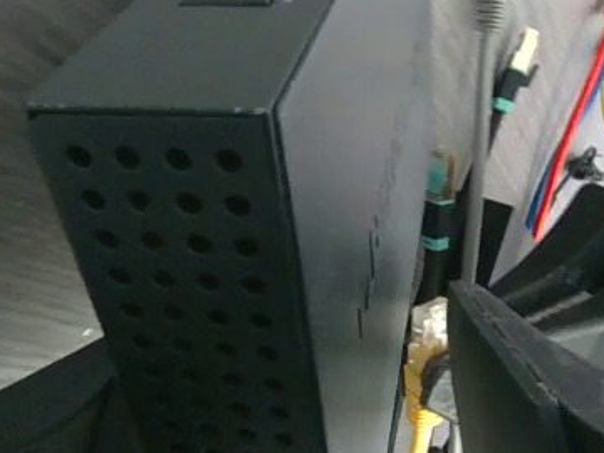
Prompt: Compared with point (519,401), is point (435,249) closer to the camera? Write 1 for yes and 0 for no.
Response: 0

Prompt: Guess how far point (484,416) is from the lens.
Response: That's 10.2 centimetres.

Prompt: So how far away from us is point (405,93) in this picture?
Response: I'd estimate 16.1 centimetres.

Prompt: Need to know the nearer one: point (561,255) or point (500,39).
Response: Point (561,255) is closer to the camera.

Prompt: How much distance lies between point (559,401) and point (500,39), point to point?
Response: Around 29.7 centimetres.

